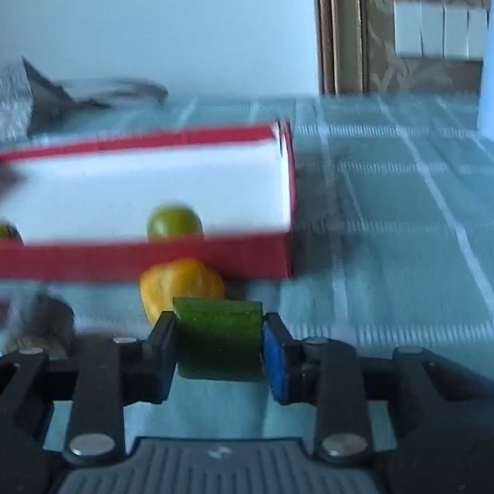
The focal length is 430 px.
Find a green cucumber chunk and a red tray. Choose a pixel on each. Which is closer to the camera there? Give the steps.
Green cucumber chunk: pixel (218, 338), depth ≈ 12.3 cm
Red tray: pixel (96, 260), depth ≈ 24.3 cm
Compare the depths: 12.3 < 24.3
Answer: green cucumber chunk
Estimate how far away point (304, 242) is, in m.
0.277
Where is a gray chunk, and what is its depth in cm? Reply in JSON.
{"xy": [39, 323], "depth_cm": 18.5}
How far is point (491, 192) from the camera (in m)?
0.310
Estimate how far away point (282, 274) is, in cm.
23.8
